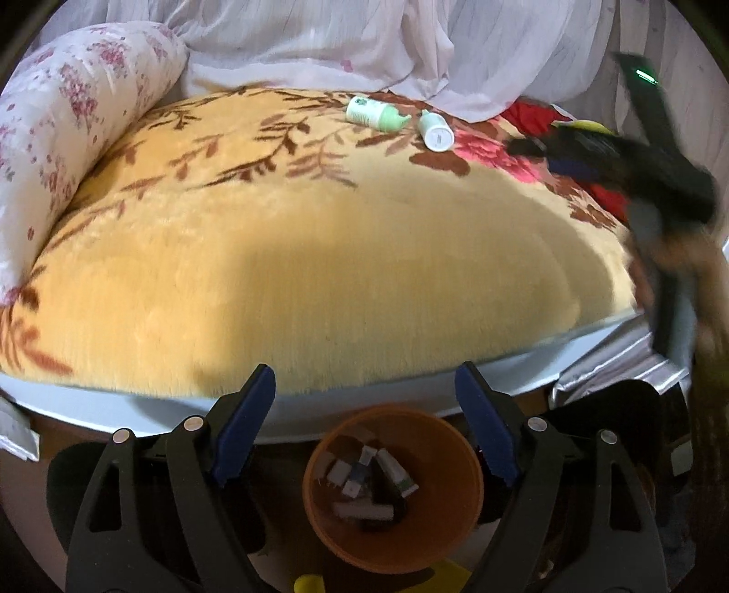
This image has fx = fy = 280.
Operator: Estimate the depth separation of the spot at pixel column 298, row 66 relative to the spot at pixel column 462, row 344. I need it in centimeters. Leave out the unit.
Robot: 28.5
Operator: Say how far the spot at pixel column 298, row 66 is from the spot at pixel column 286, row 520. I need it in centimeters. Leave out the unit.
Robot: 98.3
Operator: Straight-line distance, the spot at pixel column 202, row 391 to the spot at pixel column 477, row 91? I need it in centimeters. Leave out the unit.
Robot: 74.9
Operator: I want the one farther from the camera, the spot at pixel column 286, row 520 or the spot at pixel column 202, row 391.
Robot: spot at pixel column 286, row 520
